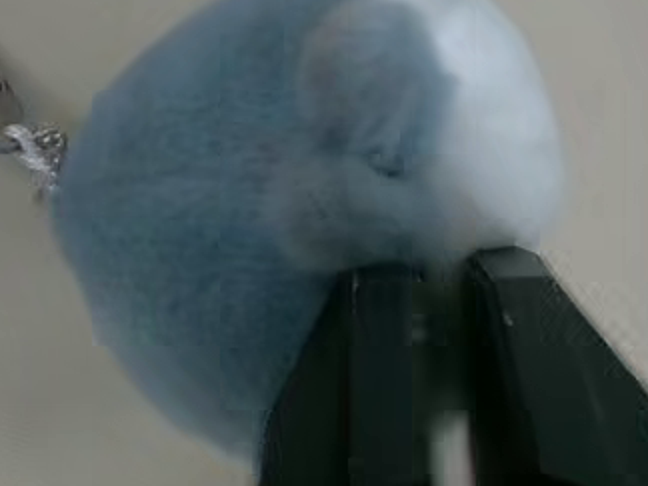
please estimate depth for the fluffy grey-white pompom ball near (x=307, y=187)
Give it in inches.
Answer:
3.5 inches.
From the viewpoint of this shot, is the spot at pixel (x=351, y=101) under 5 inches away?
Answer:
Yes.
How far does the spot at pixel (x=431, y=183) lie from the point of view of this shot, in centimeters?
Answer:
8.8 centimeters.
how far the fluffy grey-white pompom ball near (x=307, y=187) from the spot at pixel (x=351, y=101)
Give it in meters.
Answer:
0.011 meters.
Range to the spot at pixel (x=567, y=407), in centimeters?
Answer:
6.9 centimeters.
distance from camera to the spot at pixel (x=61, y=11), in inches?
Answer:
6.0 inches.
